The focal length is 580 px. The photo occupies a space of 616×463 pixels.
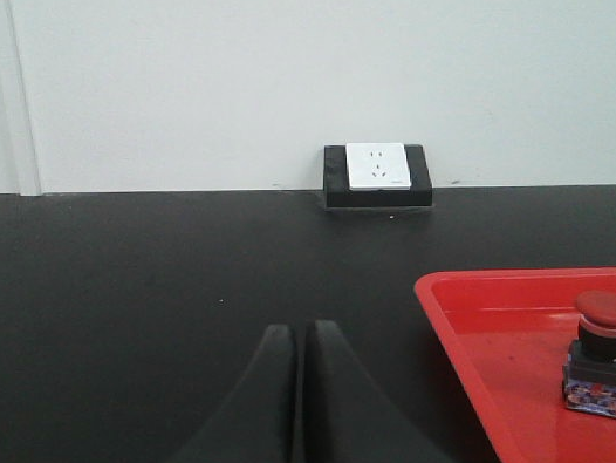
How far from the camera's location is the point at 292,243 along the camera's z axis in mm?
682

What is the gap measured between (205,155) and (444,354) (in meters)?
0.517

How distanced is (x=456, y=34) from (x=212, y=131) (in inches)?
14.57

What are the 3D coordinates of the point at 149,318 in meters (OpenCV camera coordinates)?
(-0.142, 0.078, 0.519)

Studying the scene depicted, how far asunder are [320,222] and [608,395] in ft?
1.383

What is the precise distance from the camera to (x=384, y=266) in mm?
620

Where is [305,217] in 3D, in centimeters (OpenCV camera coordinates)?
(-0.3, -1.9, 76.4)

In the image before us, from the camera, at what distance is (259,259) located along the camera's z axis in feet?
2.095

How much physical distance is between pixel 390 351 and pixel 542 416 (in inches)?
4.75

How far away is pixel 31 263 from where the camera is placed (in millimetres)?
631

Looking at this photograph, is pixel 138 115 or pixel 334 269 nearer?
pixel 334 269

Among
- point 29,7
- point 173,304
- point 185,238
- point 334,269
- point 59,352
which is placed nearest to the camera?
point 59,352

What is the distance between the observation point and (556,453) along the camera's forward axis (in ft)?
1.171

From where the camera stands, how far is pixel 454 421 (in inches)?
15.25

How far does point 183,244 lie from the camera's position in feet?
2.228

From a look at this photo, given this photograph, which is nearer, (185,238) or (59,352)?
(59,352)

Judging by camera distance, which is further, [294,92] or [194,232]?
[294,92]

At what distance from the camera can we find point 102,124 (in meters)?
0.832

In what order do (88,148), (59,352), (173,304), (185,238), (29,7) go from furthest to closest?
(88,148), (29,7), (185,238), (173,304), (59,352)

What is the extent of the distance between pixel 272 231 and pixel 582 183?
0.498 m

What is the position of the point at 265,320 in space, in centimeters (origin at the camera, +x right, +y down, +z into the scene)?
(-3.8, 7.9, 51.3)

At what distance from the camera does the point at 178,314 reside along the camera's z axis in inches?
20.70

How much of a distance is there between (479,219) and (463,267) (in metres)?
0.156
